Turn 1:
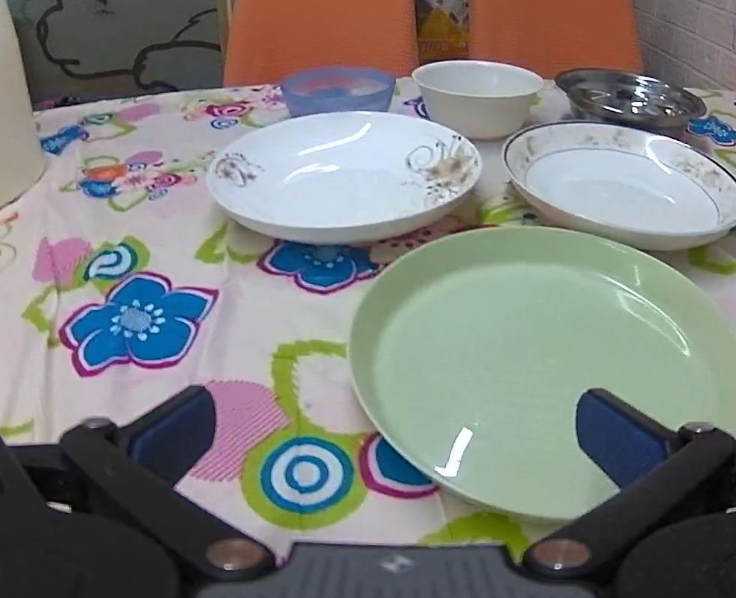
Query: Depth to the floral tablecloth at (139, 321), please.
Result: 0.277 m.
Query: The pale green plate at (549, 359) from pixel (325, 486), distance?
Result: 0.118 m.
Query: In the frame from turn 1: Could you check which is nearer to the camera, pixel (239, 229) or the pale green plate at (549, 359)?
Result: The pale green plate at (549, 359).
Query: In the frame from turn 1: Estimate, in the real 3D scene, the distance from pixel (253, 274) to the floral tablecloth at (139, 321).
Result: 0.070 m.
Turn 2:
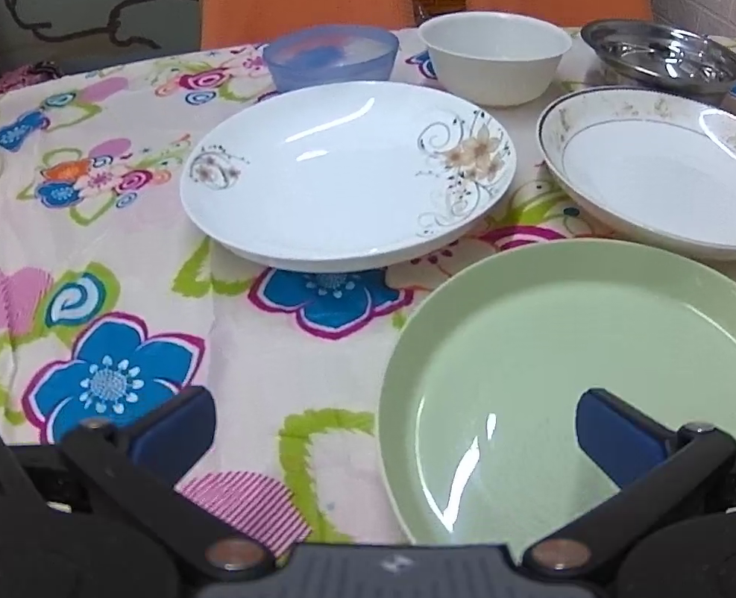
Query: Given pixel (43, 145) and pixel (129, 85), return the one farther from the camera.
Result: Pixel (129, 85).
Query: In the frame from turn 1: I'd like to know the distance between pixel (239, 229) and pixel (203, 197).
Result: 0.059 m.
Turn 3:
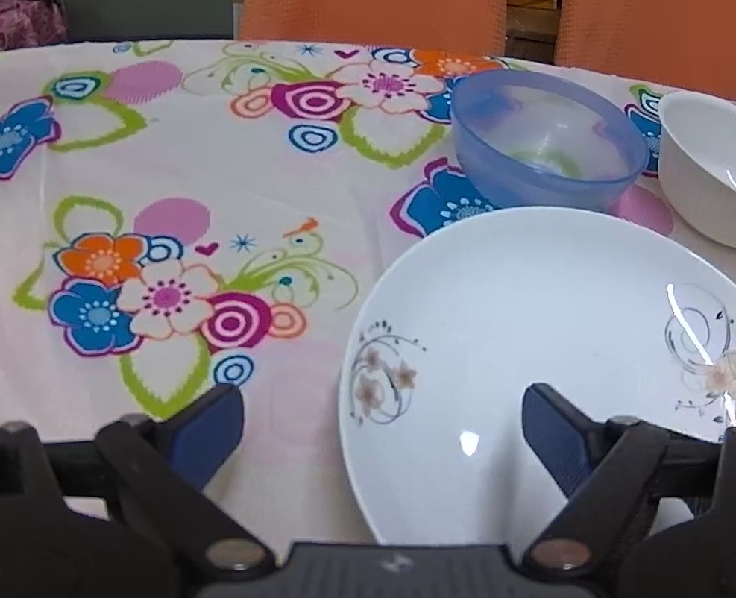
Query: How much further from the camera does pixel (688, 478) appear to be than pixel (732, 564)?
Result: 0.038 m.
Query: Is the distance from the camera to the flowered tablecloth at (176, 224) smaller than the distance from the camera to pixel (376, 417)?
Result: No.
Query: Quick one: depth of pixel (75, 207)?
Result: 0.239 m.
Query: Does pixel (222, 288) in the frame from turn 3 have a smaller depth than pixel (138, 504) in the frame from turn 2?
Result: No.
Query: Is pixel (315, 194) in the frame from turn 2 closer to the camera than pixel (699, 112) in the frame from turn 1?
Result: Yes.
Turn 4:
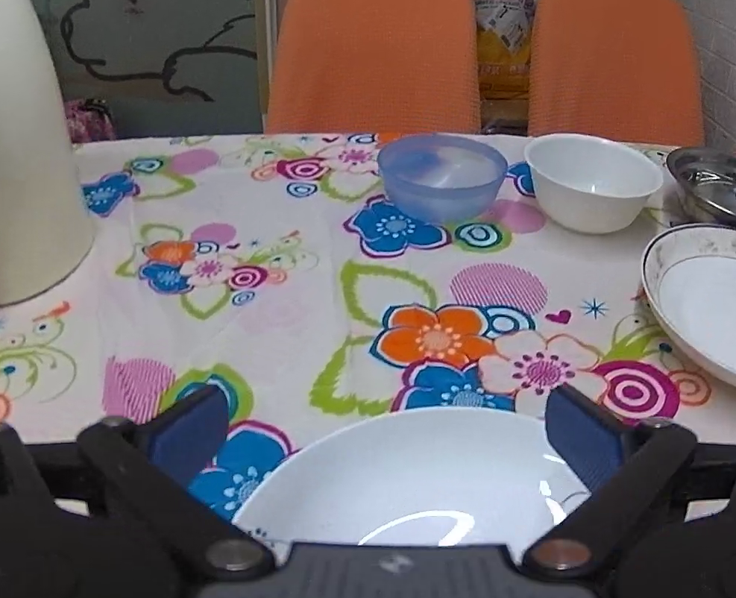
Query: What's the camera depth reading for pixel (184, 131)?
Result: 1.543 m.
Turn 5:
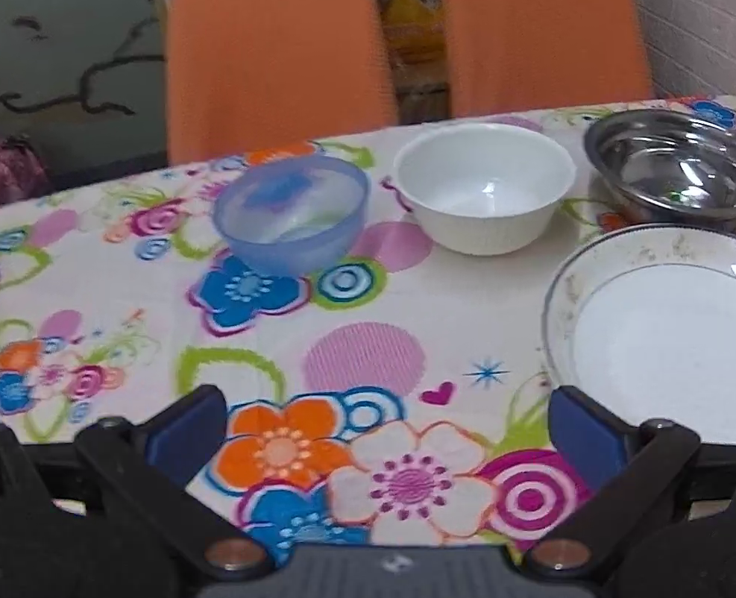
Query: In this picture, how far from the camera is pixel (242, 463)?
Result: 0.254 m.
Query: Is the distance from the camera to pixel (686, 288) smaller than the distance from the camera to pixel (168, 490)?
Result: No.
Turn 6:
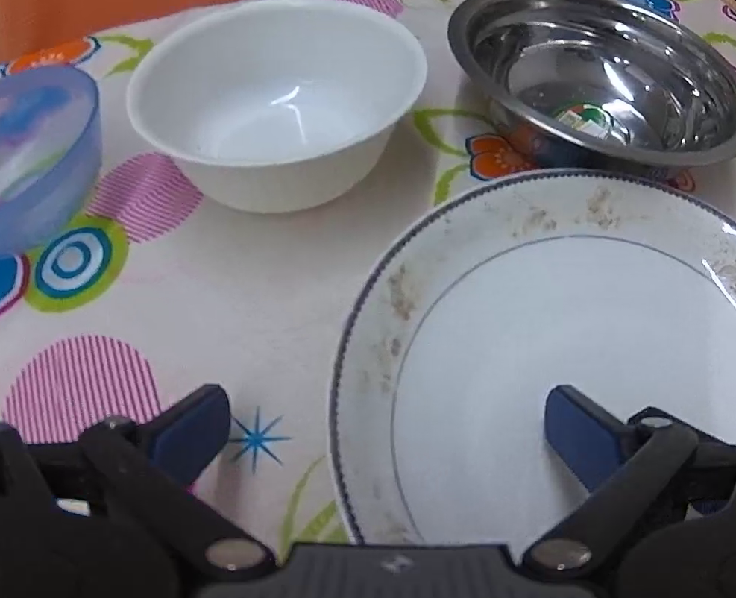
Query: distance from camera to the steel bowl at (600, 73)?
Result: 0.239 m.
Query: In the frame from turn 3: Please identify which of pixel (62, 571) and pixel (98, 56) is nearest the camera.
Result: Pixel (62, 571).
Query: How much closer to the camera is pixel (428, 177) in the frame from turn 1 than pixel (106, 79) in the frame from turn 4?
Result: 1.051 m.
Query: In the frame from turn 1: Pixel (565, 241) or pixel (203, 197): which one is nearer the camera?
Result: Pixel (565, 241).
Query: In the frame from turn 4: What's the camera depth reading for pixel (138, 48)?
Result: 1.383 m.
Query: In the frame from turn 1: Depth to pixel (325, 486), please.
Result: 0.201 m.
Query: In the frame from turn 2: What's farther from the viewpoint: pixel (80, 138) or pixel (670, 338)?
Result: Pixel (80, 138).
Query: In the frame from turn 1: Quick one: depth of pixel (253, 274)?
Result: 0.309 m.
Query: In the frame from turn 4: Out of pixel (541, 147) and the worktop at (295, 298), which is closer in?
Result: The worktop at (295, 298).
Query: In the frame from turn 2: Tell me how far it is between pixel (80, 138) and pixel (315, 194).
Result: 0.236 m.
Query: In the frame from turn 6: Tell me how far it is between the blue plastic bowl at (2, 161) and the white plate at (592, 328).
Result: 0.280 m.
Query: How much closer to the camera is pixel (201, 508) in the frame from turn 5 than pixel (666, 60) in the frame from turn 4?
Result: 0.818 m.
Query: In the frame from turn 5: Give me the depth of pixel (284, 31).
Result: 0.784 m.
